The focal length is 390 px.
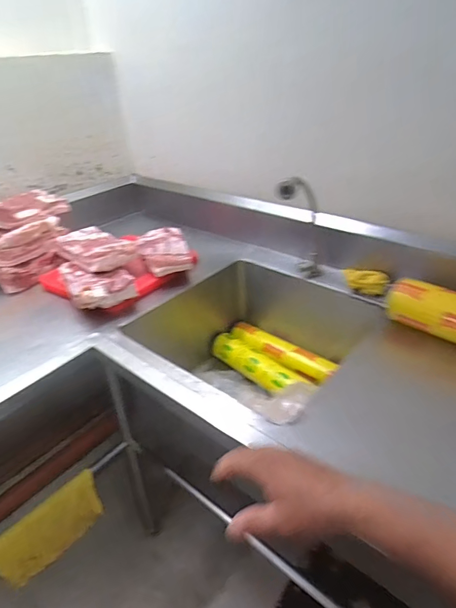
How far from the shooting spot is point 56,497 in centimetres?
106.6

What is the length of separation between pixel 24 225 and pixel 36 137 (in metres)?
0.329

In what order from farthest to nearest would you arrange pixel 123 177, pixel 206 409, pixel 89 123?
pixel 123 177
pixel 89 123
pixel 206 409

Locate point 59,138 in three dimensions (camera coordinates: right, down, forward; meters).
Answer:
(-0.578, -0.568, 1.355)

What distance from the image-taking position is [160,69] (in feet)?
4.451

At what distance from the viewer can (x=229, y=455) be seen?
0.458 metres

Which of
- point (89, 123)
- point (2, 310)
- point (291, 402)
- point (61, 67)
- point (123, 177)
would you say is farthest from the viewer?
point (123, 177)

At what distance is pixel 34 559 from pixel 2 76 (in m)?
1.359

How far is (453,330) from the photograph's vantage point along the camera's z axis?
86.4 cm

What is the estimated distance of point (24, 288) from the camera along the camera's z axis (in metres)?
1.173

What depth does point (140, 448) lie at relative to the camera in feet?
3.798

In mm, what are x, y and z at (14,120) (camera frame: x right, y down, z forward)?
(-678, -581, 1253)

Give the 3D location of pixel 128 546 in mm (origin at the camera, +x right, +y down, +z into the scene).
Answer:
(-342, 832, 1355)

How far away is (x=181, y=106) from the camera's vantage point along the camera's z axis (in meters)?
1.384

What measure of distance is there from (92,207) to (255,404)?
1132mm

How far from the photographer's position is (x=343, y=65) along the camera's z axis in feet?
3.092

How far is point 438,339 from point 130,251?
0.830m

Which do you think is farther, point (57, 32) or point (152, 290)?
point (57, 32)

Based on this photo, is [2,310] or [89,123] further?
[89,123]

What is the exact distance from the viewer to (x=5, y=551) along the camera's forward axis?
0.980 meters

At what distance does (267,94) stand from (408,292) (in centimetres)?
72.7

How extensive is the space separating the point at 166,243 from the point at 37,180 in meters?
0.542

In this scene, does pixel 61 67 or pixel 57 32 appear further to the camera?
pixel 57 32
